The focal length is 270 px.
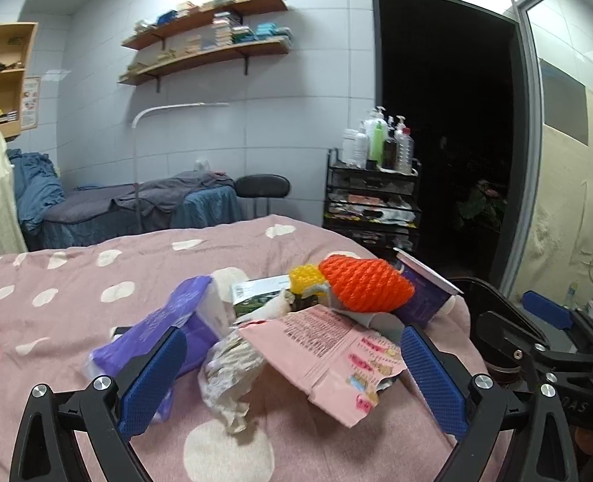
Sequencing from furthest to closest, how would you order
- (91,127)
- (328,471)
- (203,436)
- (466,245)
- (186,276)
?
(466,245) → (91,127) → (186,276) → (203,436) → (328,471)

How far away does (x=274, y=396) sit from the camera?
0.605ft

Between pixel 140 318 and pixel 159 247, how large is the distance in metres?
0.239

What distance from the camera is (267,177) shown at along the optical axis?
4.651 ft

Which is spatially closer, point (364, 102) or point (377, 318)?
point (377, 318)

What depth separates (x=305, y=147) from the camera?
1.404 meters

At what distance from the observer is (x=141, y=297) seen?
353mm

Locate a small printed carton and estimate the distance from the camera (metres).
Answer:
[260,295], 0.338 metres

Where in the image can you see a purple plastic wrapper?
[165,321]

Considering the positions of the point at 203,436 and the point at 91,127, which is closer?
the point at 203,436

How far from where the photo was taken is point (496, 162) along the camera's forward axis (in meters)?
2.065

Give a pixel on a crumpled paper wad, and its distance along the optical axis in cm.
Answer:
[231, 372], 16.6 cm

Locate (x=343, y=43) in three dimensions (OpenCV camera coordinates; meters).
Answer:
(0.257, -1.086, 1.146)

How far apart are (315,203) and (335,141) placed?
365mm

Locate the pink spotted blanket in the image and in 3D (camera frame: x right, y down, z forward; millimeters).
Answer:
(78,308), at (-362, 107, 319)

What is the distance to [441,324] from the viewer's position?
268mm

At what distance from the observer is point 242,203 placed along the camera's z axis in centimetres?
151.2

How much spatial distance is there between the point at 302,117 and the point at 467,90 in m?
1.714

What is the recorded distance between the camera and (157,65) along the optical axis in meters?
1.208

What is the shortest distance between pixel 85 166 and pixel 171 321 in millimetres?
2600

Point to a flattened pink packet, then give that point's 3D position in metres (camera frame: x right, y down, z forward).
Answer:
(329, 351), at (0.022, 0.073, 0.164)

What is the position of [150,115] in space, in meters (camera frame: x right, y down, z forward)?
(-1.028, -0.905, 1.525)

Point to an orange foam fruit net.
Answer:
(365,284)
